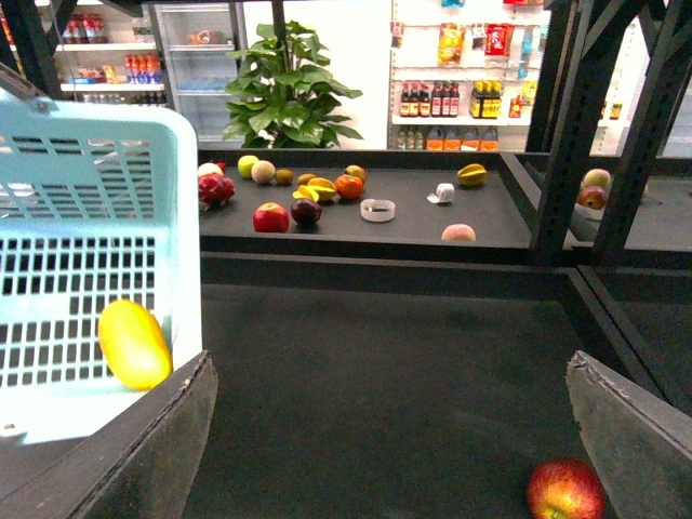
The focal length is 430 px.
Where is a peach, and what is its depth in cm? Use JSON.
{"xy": [457, 234], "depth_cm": 102.6}
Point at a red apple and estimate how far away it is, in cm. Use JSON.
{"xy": [566, 491], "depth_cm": 46.2}
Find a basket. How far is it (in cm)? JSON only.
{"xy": [109, 271], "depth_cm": 48.9}
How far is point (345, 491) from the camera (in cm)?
53.3
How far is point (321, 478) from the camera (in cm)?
54.8
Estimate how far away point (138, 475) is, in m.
0.07
